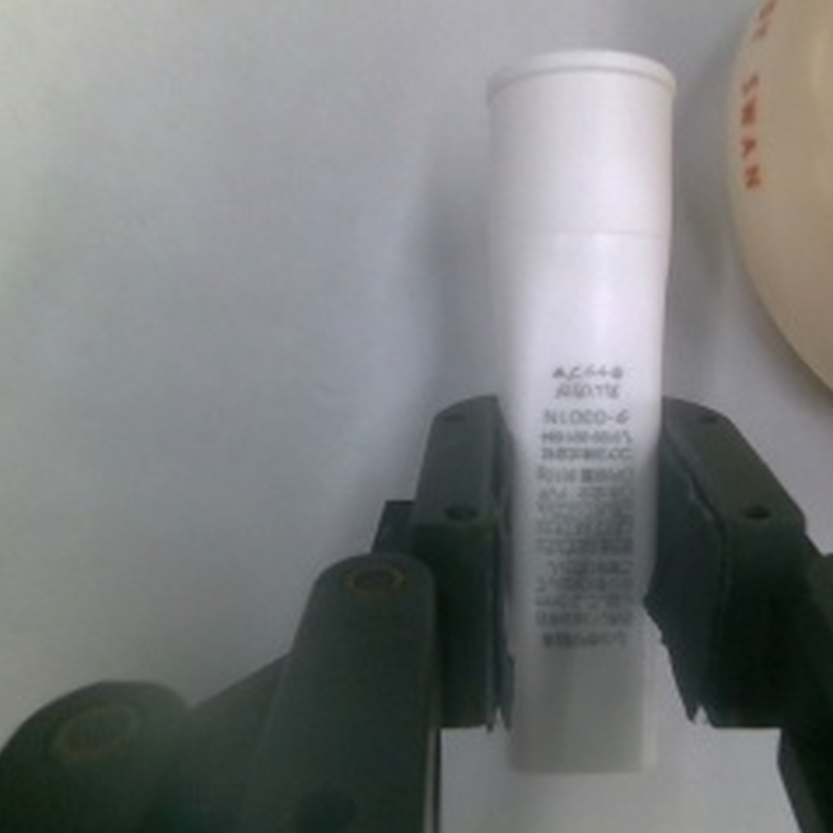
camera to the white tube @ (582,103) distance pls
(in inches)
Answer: 3.0 in from the camera.
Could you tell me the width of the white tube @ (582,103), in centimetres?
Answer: About 1.6 cm.
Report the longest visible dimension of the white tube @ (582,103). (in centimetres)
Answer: Probably 7.6 cm.
